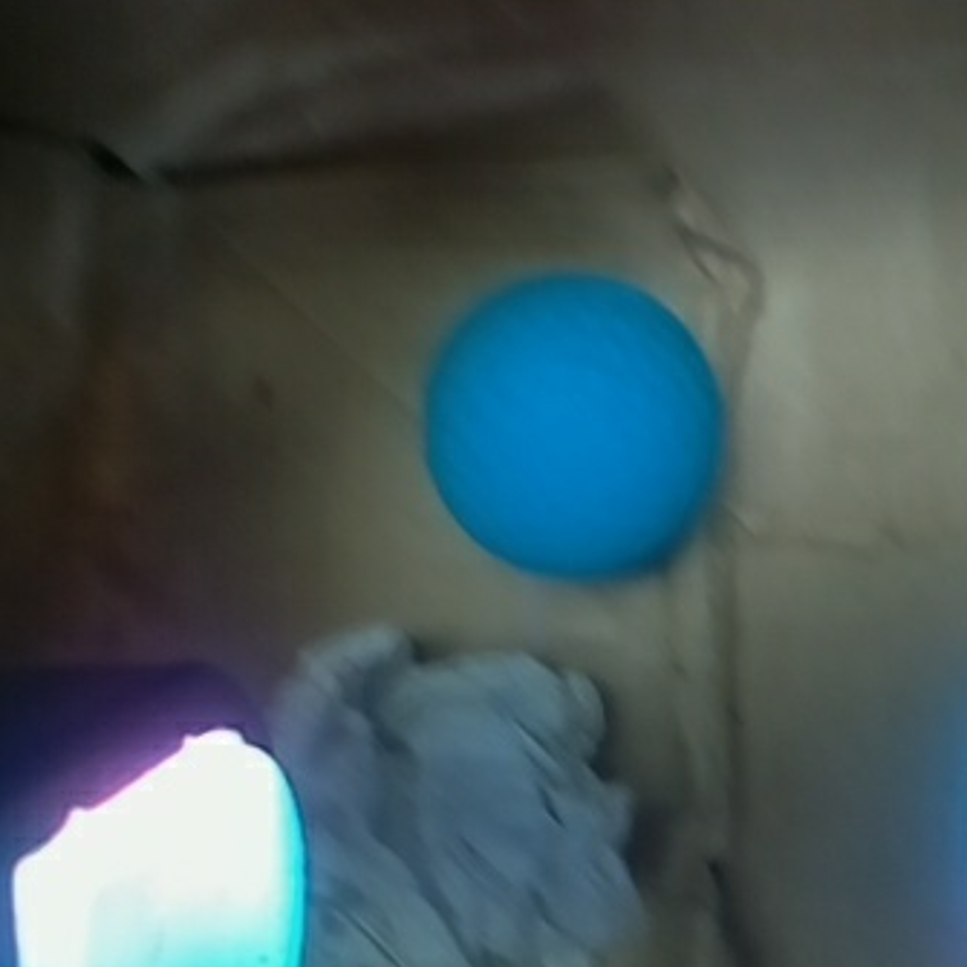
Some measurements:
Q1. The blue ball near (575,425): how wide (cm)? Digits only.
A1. 4.0

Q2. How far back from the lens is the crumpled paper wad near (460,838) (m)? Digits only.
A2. 0.115

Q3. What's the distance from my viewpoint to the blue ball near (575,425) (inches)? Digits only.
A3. 4.8

